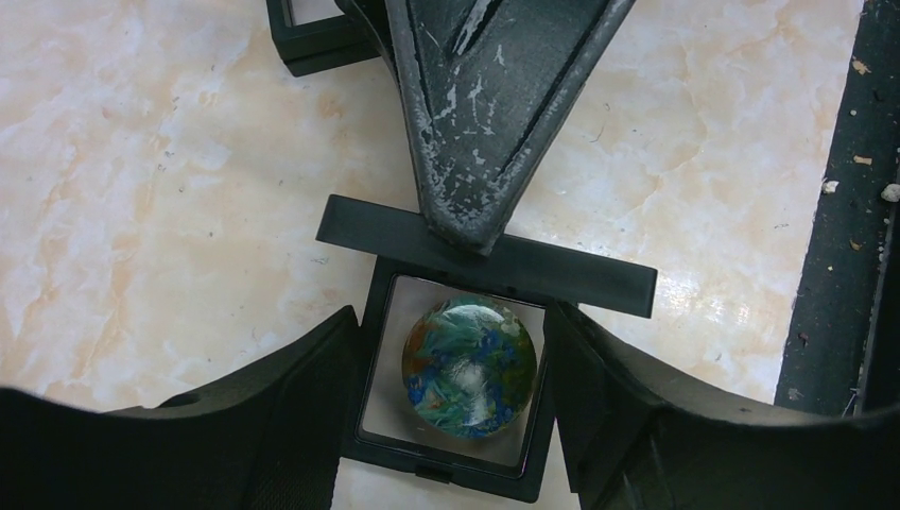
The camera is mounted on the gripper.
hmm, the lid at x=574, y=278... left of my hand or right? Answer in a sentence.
The answer is right.
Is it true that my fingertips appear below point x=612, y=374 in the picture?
No.
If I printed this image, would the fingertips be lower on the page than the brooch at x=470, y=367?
No.
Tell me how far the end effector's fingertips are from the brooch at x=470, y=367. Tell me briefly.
Estimated at 2.3 cm.
